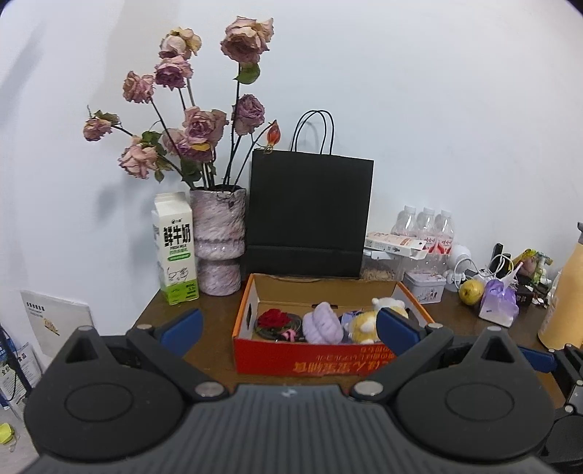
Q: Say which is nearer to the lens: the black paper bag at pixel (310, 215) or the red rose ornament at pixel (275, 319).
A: The red rose ornament is nearer.
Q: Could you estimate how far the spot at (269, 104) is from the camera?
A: Looks like 59.7 cm.
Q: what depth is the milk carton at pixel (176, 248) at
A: Roughly 52.1 cm.
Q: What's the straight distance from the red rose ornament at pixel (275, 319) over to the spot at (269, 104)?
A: That's roughly 48.7 cm.
